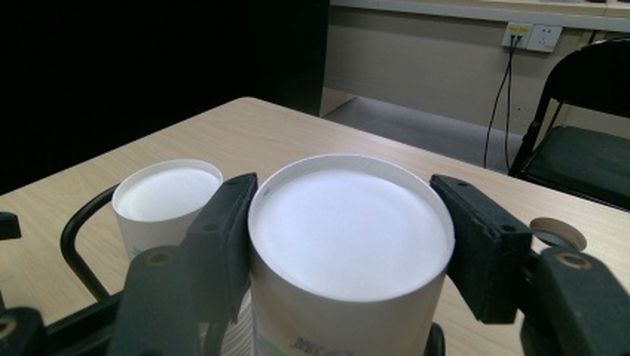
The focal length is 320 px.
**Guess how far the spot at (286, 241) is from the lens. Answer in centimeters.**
8.0 cm.

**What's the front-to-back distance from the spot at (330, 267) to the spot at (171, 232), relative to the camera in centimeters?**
7.2 cm.

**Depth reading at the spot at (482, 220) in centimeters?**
7.5 cm.

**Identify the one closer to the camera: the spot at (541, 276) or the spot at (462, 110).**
The spot at (541, 276).

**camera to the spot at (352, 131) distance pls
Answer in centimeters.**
52.1 cm.

